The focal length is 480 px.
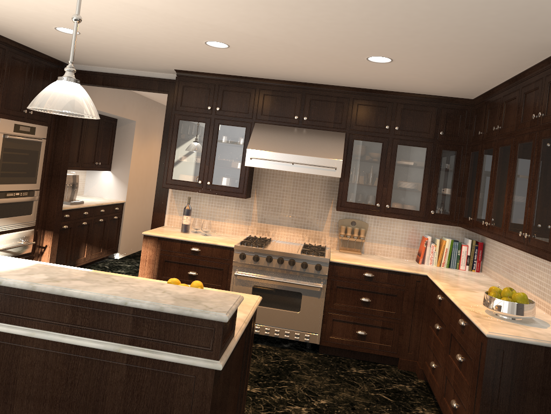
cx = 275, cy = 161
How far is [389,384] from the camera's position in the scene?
399cm

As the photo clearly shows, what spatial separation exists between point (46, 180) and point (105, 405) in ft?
13.2

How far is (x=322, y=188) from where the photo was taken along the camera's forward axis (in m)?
5.10

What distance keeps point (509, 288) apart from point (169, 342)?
2282 mm

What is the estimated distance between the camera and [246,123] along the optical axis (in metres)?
4.92

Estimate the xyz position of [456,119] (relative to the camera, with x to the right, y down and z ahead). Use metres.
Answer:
(1.78, -0.42, 4.68)

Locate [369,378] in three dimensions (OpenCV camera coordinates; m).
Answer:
(0.81, 1.85, 4.07)

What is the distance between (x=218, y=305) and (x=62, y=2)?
2338 millimetres

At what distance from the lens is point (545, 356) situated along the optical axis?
104 inches

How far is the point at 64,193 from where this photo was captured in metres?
6.08

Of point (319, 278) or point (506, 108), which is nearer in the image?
point (506, 108)

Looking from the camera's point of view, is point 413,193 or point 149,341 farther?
point 413,193

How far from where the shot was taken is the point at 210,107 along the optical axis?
496cm

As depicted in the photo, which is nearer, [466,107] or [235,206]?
[466,107]

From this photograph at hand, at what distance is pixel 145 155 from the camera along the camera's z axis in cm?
796

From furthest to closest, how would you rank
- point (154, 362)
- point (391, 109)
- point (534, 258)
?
point (391, 109)
point (534, 258)
point (154, 362)

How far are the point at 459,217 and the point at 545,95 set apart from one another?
73.4 inches

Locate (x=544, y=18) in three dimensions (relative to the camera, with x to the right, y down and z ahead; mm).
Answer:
(1354, -724, 2394)

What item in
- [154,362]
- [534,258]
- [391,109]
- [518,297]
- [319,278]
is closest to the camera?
[154,362]

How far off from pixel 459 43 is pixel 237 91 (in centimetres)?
251

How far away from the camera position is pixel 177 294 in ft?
6.63

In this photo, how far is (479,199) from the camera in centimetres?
415

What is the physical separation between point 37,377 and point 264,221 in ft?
11.0
